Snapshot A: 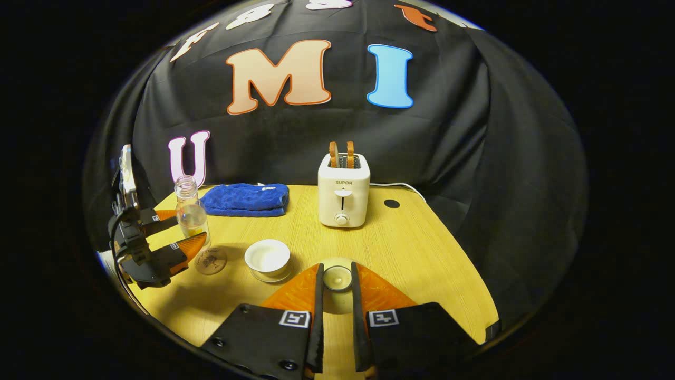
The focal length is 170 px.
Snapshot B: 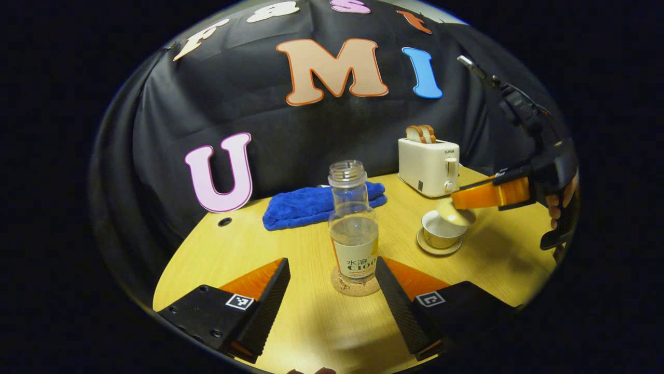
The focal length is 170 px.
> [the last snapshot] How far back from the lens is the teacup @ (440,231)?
24.2 centimeters
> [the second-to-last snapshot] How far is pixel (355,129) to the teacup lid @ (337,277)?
55.1 centimeters
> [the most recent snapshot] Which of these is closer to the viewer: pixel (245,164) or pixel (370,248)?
pixel (370,248)
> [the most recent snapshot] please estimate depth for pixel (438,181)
38.7 centimeters
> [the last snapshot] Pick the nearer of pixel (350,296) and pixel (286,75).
pixel (350,296)
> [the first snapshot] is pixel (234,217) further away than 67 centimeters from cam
no
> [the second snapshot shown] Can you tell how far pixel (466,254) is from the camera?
21.4 centimeters
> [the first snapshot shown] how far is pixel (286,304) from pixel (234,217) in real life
48.6 centimeters
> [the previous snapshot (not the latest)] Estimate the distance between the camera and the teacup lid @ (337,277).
12.6 centimeters
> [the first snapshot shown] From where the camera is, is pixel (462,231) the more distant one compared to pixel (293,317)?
yes
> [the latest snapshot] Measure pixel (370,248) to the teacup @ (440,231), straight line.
16.4 centimeters
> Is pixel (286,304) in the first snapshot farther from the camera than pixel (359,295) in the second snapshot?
no
